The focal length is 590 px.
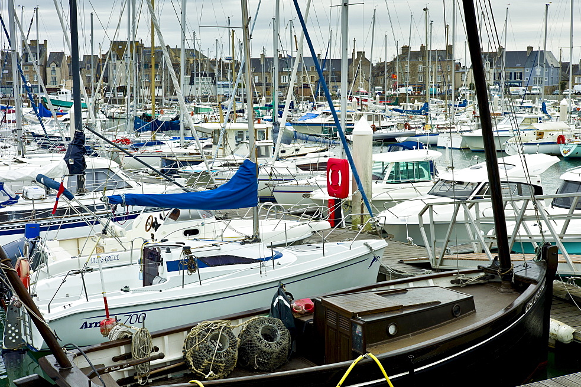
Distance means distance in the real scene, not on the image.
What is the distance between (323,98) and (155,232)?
213 ft

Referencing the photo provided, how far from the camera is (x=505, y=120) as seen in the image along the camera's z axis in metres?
41.5

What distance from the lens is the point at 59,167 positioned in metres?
15.3

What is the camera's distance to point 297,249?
37.4 ft

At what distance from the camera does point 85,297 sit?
9.23 m

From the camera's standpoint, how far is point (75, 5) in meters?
15.0

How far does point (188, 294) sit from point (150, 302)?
1.96ft

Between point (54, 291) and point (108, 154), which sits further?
point (108, 154)

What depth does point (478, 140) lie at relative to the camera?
39759 mm

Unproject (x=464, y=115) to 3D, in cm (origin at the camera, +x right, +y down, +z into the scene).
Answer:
(1481, -660, 4989)

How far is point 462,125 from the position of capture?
147ft

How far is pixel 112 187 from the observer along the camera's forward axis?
1686cm

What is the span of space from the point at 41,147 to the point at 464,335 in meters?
24.3

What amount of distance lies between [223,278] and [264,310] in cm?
211

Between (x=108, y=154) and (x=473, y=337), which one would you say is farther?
(x=108, y=154)

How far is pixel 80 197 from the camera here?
50.6 ft

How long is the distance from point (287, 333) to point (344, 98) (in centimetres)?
1099

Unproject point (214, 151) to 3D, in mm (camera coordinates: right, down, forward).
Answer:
(-3135, -1738, 24111)

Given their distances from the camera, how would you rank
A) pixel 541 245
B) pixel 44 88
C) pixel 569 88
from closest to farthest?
1. pixel 541 245
2. pixel 44 88
3. pixel 569 88

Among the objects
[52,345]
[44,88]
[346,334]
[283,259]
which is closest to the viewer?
[52,345]

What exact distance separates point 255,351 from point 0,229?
30.4 ft

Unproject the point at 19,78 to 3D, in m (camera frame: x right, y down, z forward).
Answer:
(-11.66, -4.95, 25.23)

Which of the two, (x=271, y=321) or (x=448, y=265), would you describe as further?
(x=448, y=265)
